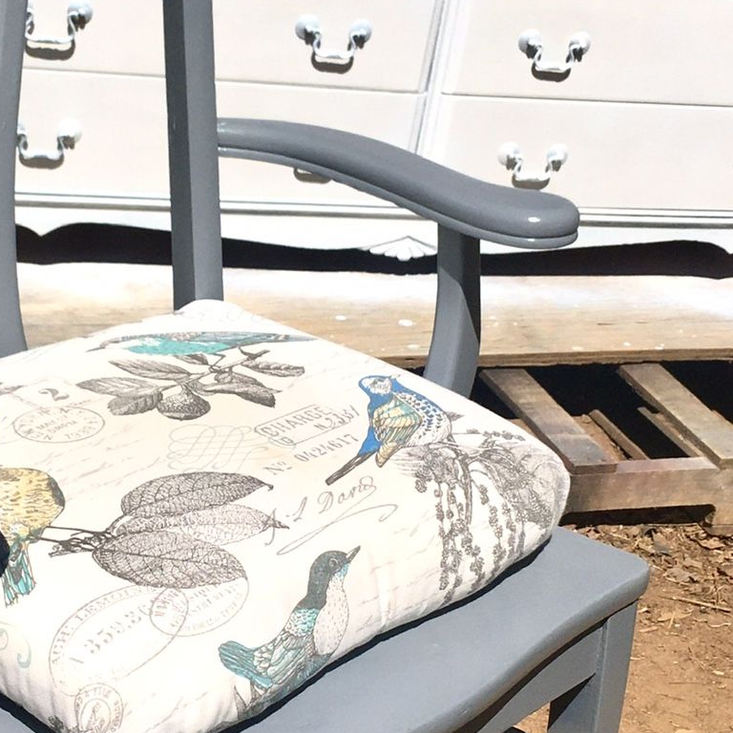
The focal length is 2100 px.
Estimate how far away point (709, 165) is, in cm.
284.0
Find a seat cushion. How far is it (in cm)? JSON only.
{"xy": [198, 521], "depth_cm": 138.7}
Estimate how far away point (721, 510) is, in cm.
256.4
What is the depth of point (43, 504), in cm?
140.8
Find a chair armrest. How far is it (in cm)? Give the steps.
Location: (409, 183)
Opposite edges: (222, 125), (574, 235)
Size in the image = √((574 − 222)² + (235 − 125)²) = 369 px
Real size ≈ 28.4 cm
Depth = focal length × real size ÷ size in the image = 2100 × 28.4 ÷ 369 = 161.6 cm
